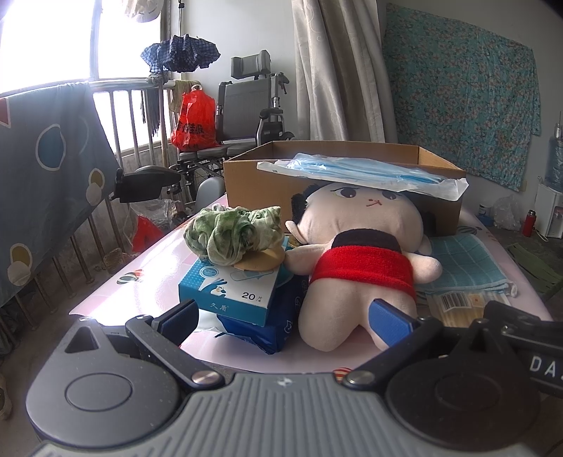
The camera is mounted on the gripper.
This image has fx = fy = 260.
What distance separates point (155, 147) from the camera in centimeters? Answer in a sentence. The distance between the lens and point (155, 147) is 162 centimetres.
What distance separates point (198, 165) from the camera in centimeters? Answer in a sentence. The distance between the lens and point (198, 165) is 139 centimetres.
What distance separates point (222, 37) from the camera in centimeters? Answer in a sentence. The distance between the lens and point (222, 37) is 153 centimetres.
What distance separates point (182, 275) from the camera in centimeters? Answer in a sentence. The distance between the lens and point (182, 275) is 31 centimetres.
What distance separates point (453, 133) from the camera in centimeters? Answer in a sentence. The distance between the lens and point (453, 133) is 136 centimetres.
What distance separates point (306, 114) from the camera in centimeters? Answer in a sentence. The distance between the lens and point (306, 114) is 132 centimetres.
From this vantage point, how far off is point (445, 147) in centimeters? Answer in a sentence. From the lens, point (445, 147) is about 142 centimetres away.
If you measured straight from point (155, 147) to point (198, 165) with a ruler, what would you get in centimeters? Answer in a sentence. The segment joining point (155, 147) and point (198, 165) has a length of 54 centimetres.
